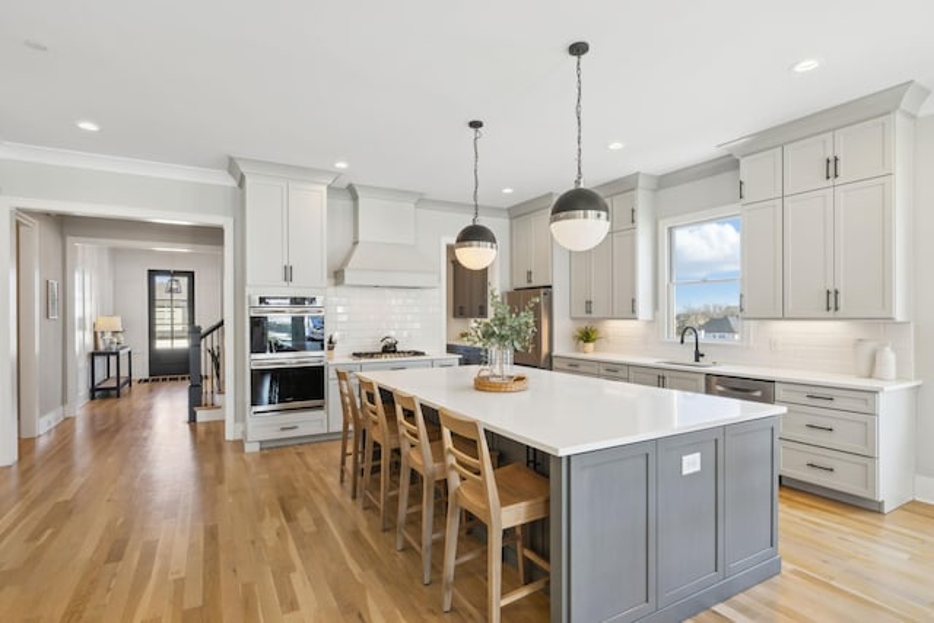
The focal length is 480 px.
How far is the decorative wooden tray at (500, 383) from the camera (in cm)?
301.6
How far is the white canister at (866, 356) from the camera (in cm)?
351.6
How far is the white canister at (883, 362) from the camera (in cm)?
338.5
